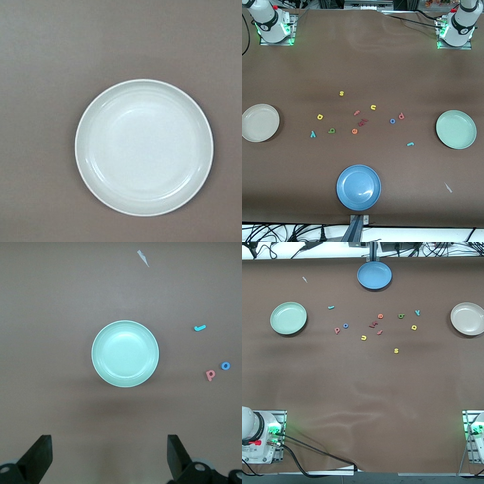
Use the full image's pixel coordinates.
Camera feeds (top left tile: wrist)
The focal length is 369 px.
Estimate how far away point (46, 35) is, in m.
0.52
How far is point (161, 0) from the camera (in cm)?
51.0
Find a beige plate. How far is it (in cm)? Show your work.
Location: (143, 147)
Endpoints: (75, 140), (212, 155)
Apparent span = sqrt((212 - 75)^2 + (155 - 140)^2) = 138 px
Physical span: about 19.8 cm
Depth = focal length * physical span / apparent span = 369 * 19.8 / 138 = 52.9 cm
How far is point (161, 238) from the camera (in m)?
0.58
